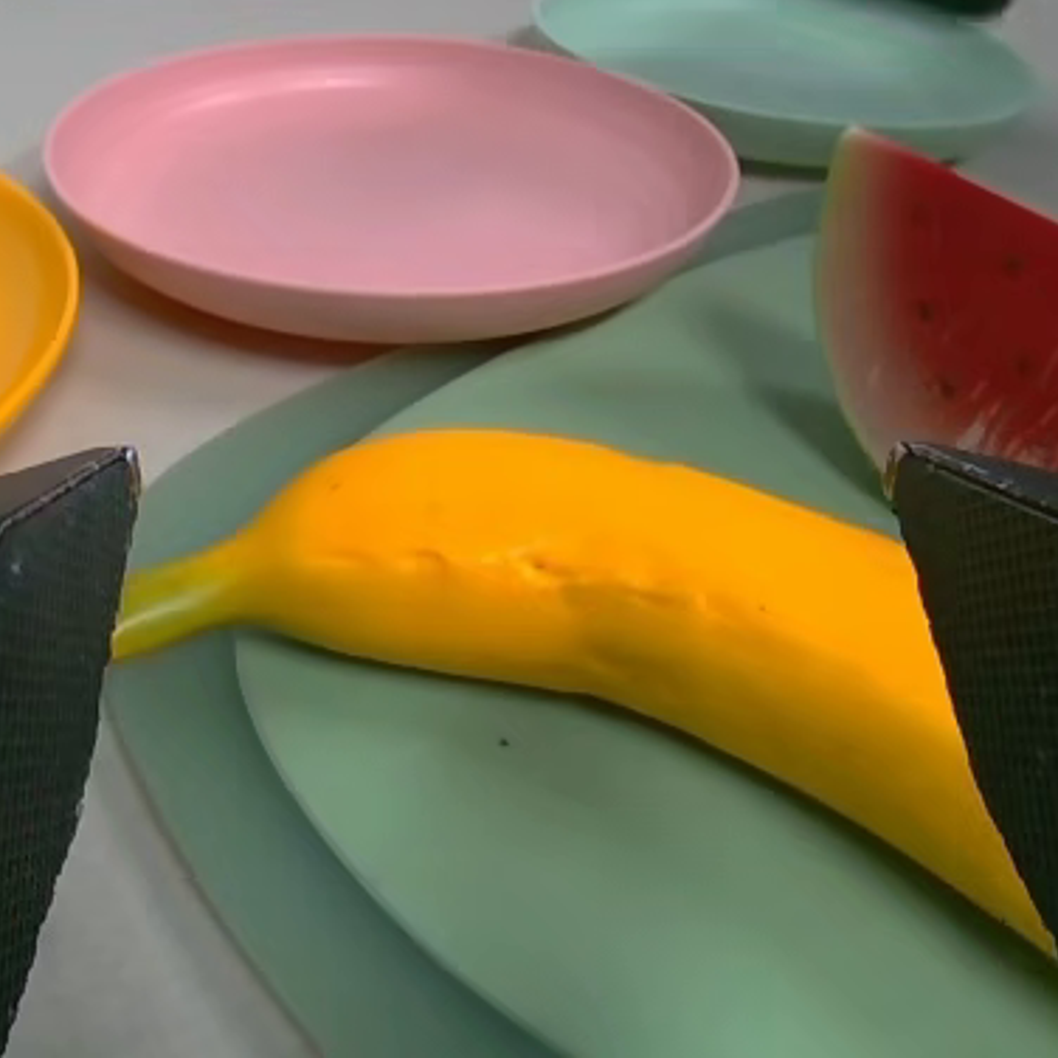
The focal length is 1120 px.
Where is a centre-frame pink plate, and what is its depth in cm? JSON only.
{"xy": [339, 187], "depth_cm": 33.5}
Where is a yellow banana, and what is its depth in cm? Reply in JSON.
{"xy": [707, 606], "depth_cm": 16.0}
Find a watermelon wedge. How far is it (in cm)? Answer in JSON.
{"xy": [983, 327], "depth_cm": 21.9}
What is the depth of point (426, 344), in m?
0.26
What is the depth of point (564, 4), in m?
0.47
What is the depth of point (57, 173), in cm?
29.6
